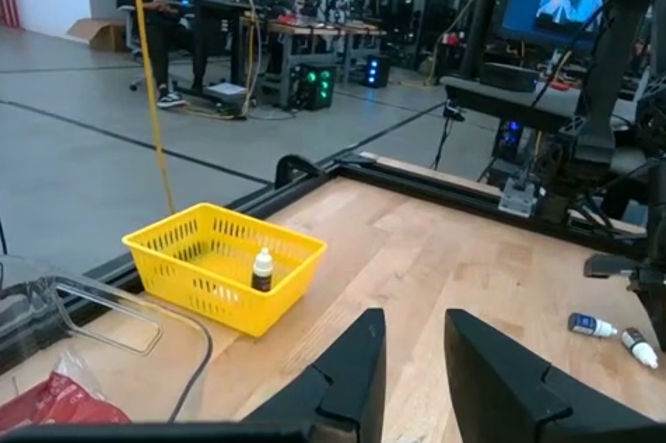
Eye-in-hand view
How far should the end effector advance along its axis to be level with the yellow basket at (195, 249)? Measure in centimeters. 34.8
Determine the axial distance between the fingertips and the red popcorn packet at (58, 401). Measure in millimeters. 119
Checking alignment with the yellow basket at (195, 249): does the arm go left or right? left
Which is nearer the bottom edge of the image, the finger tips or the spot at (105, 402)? the spot at (105, 402)
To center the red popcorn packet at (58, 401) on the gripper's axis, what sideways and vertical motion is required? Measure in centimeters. 19.5 to the left; 12.1 down
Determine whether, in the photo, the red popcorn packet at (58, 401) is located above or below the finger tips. below
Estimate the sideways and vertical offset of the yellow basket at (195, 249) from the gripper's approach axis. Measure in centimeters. 19.7 to the left; 11.1 down
